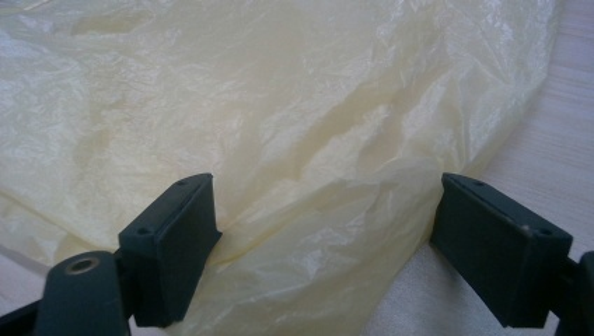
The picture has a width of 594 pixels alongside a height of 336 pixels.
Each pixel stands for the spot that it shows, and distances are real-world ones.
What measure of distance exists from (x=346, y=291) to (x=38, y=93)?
17.5cm

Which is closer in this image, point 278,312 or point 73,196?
point 278,312

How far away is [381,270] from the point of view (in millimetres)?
87

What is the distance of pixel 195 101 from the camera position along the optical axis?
0.466ft

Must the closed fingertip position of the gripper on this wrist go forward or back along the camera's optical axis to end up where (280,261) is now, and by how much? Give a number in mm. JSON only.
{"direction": "back", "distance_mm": 27}

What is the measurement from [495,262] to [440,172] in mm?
34

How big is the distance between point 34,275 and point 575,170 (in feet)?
0.632

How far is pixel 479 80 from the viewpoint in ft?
0.401

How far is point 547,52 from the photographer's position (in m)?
0.144

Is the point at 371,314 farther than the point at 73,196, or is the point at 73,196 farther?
the point at 73,196

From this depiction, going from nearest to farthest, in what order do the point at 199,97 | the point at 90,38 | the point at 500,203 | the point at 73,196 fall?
1. the point at 500,203
2. the point at 73,196
3. the point at 199,97
4. the point at 90,38

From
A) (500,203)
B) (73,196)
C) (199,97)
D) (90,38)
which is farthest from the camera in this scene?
(90,38)

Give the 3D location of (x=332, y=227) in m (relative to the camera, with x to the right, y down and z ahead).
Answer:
(0.010, 0.017, 0.088)

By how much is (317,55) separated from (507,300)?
126 millimetres

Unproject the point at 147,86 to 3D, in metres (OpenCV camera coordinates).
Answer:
(-0.074, -0.041, 0.152)

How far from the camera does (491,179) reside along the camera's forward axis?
0.101 metres

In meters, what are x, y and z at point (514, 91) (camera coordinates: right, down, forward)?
(0.085, -0.030, 0.118)

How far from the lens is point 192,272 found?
3.03 inches

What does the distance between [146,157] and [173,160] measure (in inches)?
0.47

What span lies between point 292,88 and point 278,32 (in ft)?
0.165

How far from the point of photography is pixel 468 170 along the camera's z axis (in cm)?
9.9

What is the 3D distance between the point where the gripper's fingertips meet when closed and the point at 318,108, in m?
0.031

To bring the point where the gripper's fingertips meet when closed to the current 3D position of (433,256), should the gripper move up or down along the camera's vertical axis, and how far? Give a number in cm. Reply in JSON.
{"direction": "down", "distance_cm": 1.9}

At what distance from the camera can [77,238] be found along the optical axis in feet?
0.321

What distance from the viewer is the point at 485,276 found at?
0.072 meters

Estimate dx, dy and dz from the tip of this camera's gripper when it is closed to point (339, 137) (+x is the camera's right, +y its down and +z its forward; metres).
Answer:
(0.007, -0.018, 0.002)

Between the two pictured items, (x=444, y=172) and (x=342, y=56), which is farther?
(x=342, y=56)
